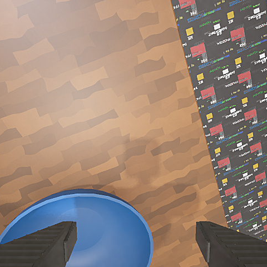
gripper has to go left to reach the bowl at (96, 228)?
Yes.
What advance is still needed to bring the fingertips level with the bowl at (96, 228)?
14.0 centimeters.
